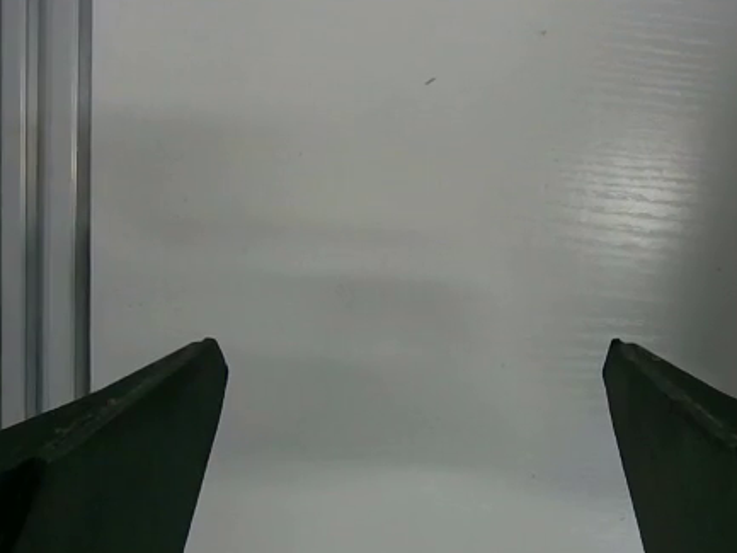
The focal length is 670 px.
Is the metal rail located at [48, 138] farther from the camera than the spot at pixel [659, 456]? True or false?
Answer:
true
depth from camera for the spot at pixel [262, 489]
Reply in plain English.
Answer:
Somewhere near 25.5 centimetres.
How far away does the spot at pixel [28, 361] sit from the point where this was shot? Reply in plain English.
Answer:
It's 26.4 centimetres away.
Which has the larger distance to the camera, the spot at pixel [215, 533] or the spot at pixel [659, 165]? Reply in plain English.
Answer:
I think the spot at pixel [215, 533].
